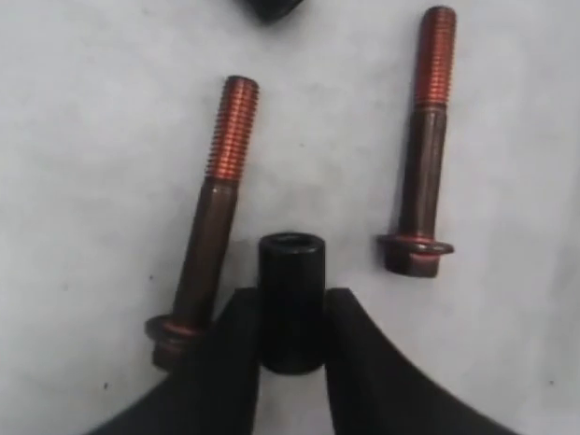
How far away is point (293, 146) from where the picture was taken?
12.7cm

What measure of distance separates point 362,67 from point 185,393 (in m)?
0.096

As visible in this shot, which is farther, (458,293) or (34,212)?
(458,293)

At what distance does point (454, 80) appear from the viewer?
135 mm

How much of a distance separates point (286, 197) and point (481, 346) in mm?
82

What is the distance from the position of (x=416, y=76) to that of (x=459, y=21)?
0.078 ft

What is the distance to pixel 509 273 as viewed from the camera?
14.9 cm

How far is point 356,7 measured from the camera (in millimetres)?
126

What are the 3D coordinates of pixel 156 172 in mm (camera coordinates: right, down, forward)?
(-35, -12, 120)

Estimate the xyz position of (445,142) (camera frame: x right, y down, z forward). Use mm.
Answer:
(44, -21, 128)

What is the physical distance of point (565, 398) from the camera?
0.161 meters

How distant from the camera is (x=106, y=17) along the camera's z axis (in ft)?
0.368

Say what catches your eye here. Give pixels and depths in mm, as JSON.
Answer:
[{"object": "short black sleeve", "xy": [292, 273], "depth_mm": 104}, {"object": "reddish bolt", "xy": [206, 227], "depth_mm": 115}]

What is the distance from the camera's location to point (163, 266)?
12.4 centimetres

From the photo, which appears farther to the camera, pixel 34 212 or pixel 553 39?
pixel 553 39

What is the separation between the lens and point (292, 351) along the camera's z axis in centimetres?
10.8

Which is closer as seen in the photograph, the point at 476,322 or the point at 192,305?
the point at 192,305
